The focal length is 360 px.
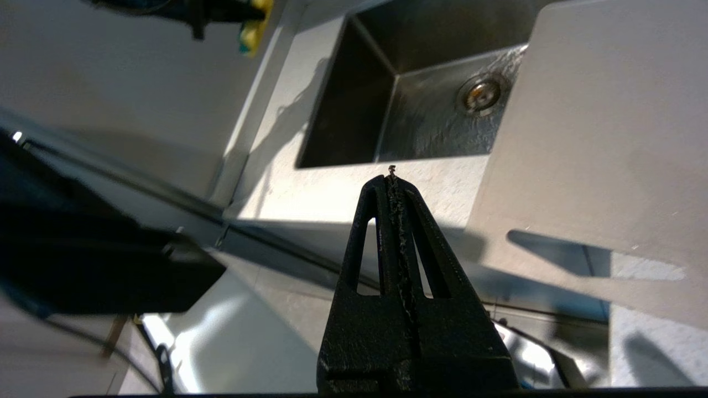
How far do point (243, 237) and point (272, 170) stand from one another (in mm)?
192

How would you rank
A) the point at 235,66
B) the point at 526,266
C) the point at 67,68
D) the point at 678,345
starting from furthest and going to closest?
the point at 235,66 → the point at 67,68 → the point at 526,266 → the point at 678,345

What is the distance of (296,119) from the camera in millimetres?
766

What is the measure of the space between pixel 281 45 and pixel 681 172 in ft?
2.86

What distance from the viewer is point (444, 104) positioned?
2.710 feet

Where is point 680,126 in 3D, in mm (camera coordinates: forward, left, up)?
(346, -320, 75)

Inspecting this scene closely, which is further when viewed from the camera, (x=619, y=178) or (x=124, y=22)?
(x=124, y=22)

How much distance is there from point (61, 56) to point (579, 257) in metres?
0.84

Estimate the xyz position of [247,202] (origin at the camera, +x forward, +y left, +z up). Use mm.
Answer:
(731, 219, 1)

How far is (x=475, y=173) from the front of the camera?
1.499 ft

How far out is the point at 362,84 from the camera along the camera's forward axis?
2.861ft

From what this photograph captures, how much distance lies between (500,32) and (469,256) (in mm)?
561

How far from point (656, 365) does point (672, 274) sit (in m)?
0.08

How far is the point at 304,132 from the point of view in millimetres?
725

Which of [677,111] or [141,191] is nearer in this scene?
[677,111]

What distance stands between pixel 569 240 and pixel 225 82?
77.9 cm

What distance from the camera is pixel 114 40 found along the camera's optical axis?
67.1 cm

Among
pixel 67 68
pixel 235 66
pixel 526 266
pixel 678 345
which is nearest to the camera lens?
pixel 678 345

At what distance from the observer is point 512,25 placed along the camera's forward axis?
72.1 centimetres

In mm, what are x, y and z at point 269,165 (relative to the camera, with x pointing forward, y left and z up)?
(745, 178, 78)

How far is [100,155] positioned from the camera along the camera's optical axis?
2.066ft

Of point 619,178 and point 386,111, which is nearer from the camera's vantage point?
point 619,178

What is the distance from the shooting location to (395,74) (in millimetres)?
947
